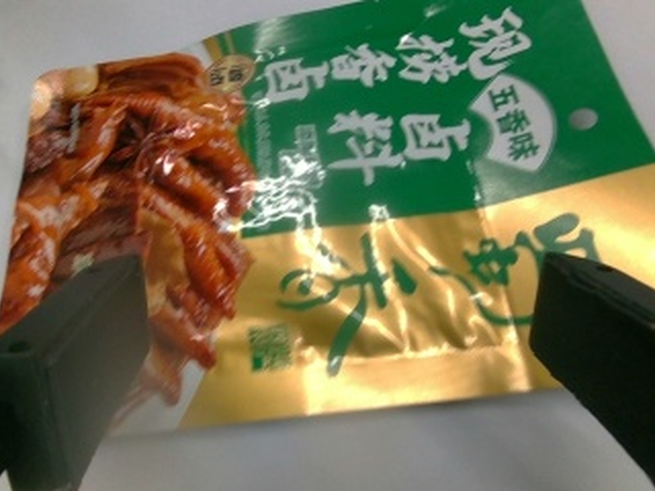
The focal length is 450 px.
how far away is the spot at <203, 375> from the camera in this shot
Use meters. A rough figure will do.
0.14m

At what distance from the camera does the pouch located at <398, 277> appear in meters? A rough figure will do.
0.14m

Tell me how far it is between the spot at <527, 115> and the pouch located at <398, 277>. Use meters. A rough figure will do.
0.07m

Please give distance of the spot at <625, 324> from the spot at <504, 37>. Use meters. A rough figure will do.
0.13m

